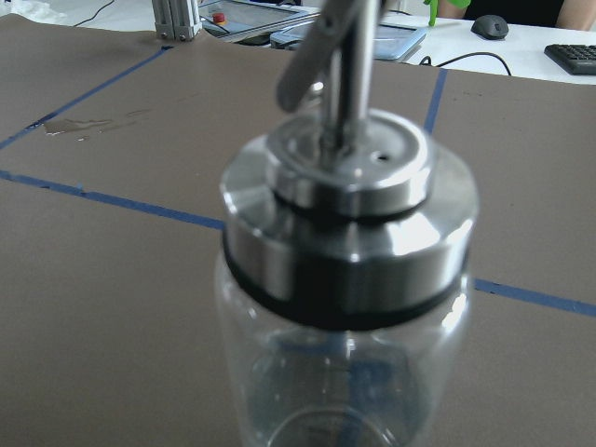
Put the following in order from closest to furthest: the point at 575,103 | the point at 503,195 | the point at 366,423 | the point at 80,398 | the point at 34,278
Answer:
the point at 366,423
the point at 80,398
the point at 34,278
the point at 503,195
the point at 575,103

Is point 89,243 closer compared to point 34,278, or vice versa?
point 34,278

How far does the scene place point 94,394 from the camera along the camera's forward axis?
8.86 inches

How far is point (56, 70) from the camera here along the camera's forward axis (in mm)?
586

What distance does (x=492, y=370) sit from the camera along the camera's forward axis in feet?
0.777

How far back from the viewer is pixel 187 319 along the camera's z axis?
0.263 metres

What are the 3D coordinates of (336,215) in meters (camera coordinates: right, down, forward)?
(0.008, -0.001, 0.093)

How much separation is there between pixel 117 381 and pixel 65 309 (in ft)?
0.226

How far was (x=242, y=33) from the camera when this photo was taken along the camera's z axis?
944mm

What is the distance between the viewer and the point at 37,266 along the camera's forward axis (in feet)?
0.975

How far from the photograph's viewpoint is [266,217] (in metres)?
0.095

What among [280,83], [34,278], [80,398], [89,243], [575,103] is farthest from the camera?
[575,103]

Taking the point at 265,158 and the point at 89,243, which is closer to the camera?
the point at 265,158

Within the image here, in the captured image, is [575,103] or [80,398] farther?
[575,103]

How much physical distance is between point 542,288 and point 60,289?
317 mm

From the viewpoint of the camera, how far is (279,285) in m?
0.099

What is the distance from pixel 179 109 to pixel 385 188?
447mm

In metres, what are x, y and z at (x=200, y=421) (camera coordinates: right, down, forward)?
(-0.049, 0.099, 0.214)

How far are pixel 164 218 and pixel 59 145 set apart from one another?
175 millimetres

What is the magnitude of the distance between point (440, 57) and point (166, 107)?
0.662 metres

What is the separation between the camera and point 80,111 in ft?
1.596

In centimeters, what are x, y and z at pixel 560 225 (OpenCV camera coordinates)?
(20.1, 0.3, 33.2)

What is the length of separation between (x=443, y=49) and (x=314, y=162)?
0.996 m
